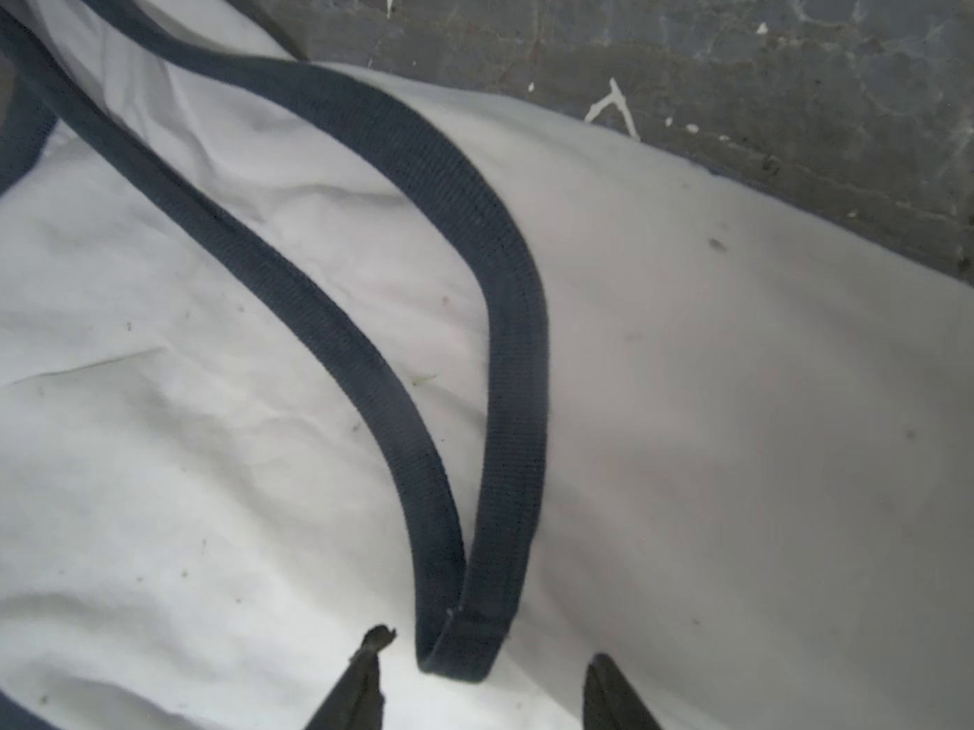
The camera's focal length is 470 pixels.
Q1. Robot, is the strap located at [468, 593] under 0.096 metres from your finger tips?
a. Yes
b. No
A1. a. Yes

